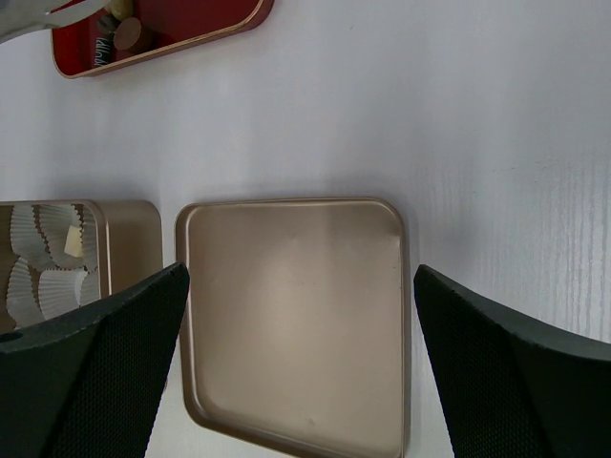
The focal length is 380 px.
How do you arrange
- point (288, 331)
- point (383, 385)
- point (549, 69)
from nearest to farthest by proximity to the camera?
point (549, 69) → point (383, 385) → point (288, 331)

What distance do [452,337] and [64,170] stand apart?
0.411 meters

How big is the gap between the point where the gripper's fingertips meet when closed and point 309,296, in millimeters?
122

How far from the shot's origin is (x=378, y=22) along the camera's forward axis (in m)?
0.234

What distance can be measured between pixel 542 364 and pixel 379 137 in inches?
7.42

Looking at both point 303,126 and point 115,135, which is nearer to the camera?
point 303,126

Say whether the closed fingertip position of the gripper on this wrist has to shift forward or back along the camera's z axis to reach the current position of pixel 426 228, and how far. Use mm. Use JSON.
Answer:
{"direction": "forward", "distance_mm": 80}

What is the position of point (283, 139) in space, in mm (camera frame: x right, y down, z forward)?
(-17, -64, 269)

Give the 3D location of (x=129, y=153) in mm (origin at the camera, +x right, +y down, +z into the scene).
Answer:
(-162, -69, 339)

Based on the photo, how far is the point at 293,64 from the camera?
0.858 ft

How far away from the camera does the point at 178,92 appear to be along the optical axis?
310mm

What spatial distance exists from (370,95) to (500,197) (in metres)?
0.100

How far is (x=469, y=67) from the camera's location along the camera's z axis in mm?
213

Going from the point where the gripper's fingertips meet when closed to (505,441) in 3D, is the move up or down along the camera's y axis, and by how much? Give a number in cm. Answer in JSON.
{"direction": "down", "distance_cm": 3.0}

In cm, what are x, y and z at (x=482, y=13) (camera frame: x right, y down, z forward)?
(9.9, -12.1, 20.8)

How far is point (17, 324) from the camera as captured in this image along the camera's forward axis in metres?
0.384

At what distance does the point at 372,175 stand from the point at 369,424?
0.168m

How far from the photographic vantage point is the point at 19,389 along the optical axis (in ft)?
0.206

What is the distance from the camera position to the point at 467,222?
21.9 centimetres

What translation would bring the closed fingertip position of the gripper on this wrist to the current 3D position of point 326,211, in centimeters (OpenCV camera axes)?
(1.6, -3.0, 10.8)

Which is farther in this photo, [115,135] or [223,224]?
[115,135]

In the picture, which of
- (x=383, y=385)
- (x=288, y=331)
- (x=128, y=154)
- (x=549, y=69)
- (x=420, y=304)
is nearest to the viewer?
(x=420, y=304)

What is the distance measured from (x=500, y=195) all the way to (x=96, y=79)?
362 millimetres

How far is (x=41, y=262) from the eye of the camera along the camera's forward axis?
364 mm

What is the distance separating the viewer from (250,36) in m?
0.276

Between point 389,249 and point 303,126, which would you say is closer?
point 389,249

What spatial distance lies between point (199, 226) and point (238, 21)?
6.31 inches
